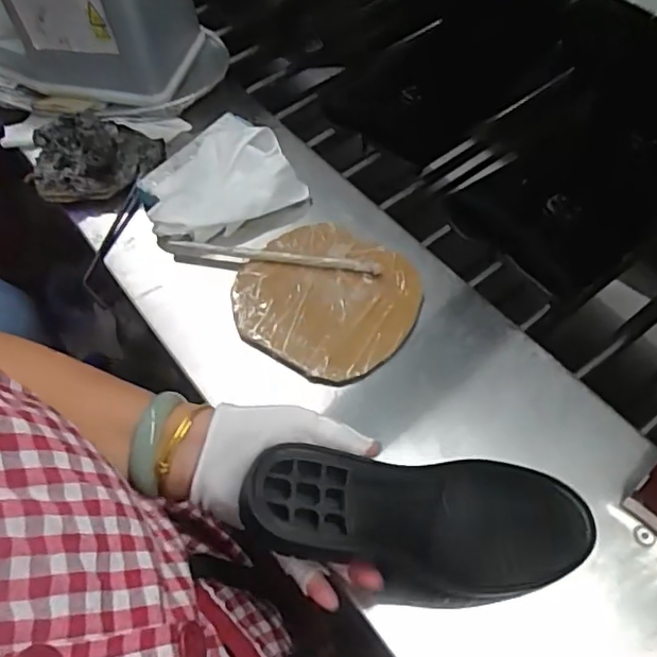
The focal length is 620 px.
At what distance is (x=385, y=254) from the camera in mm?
556

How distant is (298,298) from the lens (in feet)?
1.769

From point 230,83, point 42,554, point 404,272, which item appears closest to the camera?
point 42,554

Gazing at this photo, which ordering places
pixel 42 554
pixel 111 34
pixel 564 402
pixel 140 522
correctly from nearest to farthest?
1. pixel 42 554
2. pixel 140 522
3. pixel 564 402
4. pixel 111 34

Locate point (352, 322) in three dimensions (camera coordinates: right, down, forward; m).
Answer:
(0.021, -0.005, 0.520)

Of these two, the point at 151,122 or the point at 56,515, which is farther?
the point at 151,122

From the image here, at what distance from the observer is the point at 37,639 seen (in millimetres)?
244

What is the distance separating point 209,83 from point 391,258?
1.096 ft

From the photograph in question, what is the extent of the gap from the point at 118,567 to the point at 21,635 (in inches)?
2.11

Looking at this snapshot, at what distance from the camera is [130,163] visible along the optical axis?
63.3 cm

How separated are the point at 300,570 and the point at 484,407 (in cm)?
19.6

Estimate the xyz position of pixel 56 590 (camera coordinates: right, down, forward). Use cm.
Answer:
(-11.3, 10.9, 25.8)

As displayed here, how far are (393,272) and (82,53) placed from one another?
405mm

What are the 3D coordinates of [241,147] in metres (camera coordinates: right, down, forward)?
(-0.085, -0.178, 0.604)

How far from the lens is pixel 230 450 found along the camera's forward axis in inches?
15.26

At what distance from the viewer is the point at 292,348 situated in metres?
0.504

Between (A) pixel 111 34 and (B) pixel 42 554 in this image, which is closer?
(B) pixel 42 554

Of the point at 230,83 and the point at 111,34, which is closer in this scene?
the point at 111,34

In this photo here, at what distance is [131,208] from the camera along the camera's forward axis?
23.88 inches

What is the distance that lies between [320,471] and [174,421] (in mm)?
101

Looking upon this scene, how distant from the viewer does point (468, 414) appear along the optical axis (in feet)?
1.622

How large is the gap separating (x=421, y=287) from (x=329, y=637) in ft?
1.027

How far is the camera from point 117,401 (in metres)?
0.419
